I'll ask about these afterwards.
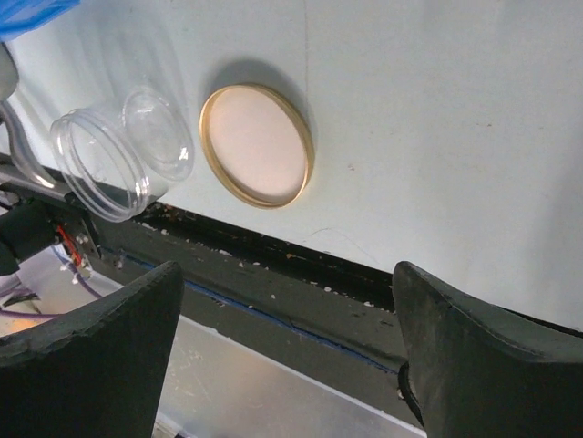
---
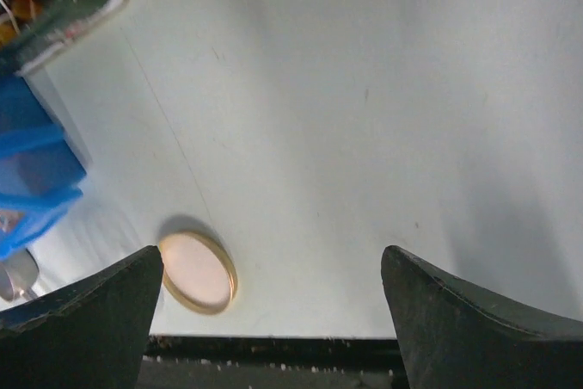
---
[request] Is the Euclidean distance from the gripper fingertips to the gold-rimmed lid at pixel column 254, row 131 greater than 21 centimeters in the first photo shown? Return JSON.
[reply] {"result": false}
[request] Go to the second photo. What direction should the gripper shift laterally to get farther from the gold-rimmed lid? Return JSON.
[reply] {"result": "right"}
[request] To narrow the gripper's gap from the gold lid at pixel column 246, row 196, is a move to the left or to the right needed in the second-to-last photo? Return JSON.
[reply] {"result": "left"}
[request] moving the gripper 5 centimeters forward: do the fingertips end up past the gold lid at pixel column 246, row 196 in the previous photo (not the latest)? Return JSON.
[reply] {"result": false}
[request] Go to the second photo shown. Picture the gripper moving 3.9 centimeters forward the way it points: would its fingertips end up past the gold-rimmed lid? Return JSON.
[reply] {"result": false}
